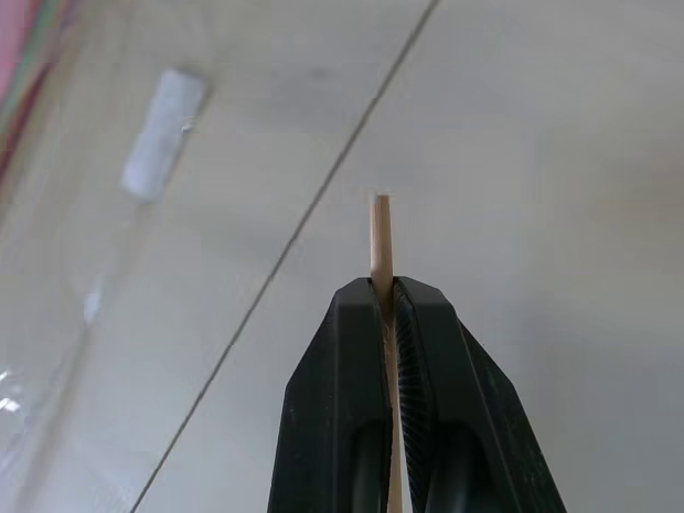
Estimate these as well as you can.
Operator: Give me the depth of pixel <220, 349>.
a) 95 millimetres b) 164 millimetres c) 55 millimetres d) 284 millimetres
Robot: b) 164 millimetres
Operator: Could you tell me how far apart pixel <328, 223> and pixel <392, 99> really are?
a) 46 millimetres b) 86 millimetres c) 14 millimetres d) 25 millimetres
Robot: a) 46 millimetres
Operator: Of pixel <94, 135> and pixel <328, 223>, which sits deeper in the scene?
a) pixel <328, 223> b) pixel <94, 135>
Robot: b) pixel <94, 135>
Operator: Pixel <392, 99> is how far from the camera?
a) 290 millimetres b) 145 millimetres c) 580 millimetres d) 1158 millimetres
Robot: b) 145 millimetres
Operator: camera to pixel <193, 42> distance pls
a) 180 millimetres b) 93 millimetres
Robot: a) 180 millimetres
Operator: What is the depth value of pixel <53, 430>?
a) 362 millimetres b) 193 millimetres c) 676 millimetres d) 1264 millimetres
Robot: b) 193 millimetres
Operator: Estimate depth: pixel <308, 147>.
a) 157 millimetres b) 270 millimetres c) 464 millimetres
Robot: a) 157 millimetres
